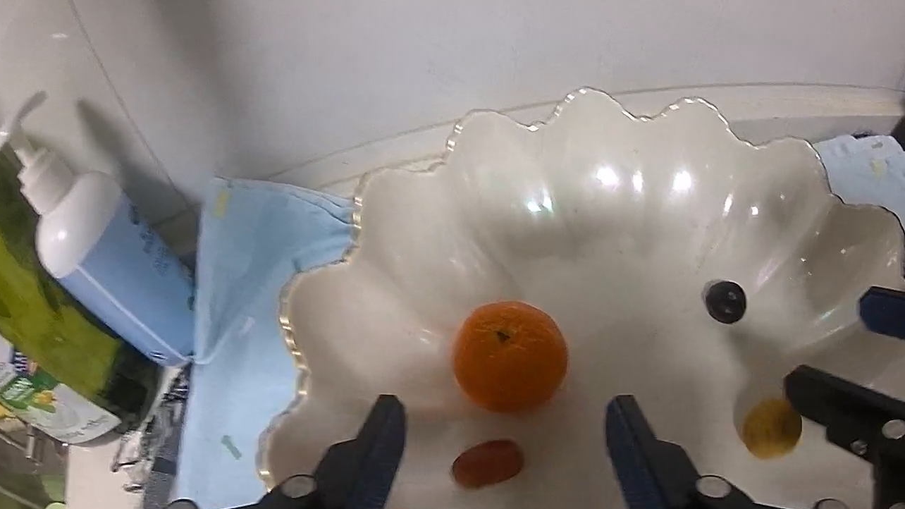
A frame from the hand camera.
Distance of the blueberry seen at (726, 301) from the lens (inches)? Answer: 7.6 in
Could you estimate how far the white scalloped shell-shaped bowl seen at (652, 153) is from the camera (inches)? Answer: 8.5 in
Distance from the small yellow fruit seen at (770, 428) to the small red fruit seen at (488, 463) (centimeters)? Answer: 11.4 cm
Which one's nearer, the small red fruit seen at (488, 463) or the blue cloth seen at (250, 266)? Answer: the small red fruit
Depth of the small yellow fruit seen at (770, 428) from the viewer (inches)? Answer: 5.6 in
